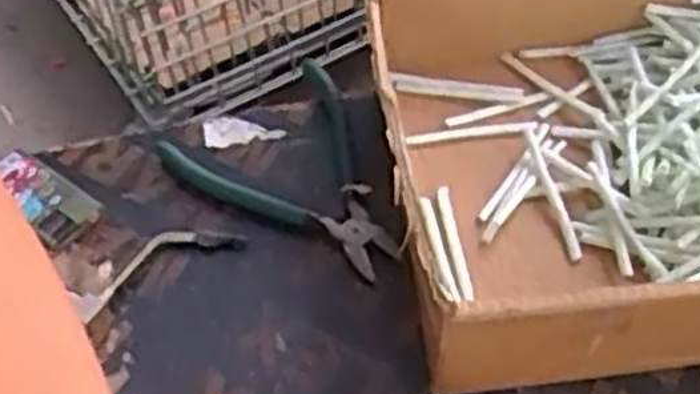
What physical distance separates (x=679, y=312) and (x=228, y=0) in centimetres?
80.6

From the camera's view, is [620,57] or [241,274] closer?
[241,274]

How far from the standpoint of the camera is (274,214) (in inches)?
21.12

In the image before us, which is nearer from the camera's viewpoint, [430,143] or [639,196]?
[639,196]

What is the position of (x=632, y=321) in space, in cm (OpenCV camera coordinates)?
(12.8, 5.7, 42.0)

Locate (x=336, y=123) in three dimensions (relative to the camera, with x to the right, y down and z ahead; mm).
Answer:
(-8, -45, 578)

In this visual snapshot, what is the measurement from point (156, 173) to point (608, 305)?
28.6 centimetres

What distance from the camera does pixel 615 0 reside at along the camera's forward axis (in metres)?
0.593

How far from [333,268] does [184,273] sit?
0.080 metres

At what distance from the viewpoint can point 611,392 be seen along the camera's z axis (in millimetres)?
474

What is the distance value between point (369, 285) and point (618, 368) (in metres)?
0.139

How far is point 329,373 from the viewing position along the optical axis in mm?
491

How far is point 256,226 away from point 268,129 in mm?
72

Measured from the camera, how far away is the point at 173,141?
56.9cm

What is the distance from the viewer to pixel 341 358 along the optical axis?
0.497m

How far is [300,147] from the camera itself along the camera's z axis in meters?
0.572

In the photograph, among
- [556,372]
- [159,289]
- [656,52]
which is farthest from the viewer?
[656,52]

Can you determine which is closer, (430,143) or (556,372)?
(556,372)

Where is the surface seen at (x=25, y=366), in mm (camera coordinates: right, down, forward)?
(-88, 46, 273)

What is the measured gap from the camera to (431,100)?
0.589 meters

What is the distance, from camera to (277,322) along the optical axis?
19.90 inches

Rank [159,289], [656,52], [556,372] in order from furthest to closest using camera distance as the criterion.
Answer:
[656,52] → [159,289] → [556,372]

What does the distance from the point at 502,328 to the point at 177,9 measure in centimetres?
76.4
